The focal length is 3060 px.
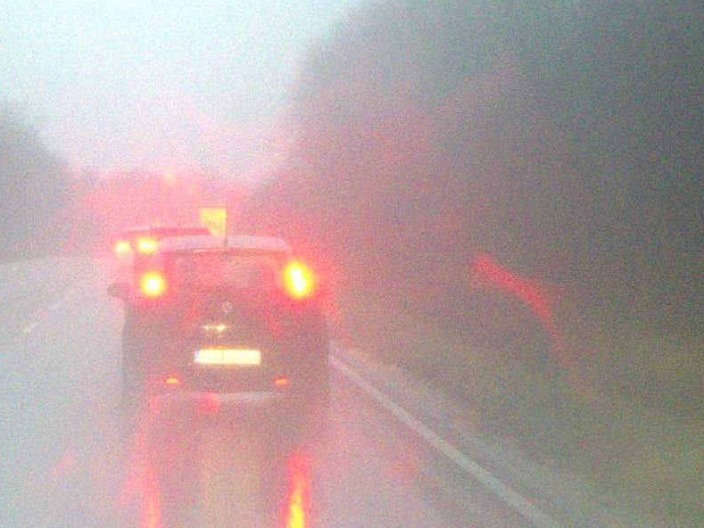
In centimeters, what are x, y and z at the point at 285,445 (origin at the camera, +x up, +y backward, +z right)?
(-138, -2347, -51)

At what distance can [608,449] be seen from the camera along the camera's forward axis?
20.9 m

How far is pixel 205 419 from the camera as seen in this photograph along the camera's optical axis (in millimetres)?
23541

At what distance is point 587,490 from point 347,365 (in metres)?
5.53

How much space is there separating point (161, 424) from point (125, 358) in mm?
580

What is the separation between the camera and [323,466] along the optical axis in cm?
2354

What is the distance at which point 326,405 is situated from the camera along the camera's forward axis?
77.0ft

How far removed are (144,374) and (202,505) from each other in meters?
1.09

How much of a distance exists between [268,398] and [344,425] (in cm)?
63

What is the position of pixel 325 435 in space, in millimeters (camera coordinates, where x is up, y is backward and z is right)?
(-1307, -23476, -205)

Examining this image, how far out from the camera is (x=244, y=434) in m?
23.5

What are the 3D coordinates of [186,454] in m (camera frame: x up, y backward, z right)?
(-1.45, -23.45, -1.28)

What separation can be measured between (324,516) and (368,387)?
104 cm

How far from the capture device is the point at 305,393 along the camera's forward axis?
23507 mm

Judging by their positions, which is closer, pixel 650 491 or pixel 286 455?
pixel 650 491

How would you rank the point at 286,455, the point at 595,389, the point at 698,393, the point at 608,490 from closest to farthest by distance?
the point at 698,393 → the point at 608,490 → the point at 286,455 → the point at 595,389

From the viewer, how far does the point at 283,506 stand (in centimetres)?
2344

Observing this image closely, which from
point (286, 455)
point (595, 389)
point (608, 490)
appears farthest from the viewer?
point (595, 389)

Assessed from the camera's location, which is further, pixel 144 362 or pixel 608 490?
pixel 144 362

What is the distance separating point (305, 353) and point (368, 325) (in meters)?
0.54

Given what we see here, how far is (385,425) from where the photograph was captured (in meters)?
23.4

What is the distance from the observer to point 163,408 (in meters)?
23.5

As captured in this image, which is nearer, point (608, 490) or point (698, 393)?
point (698, 393)
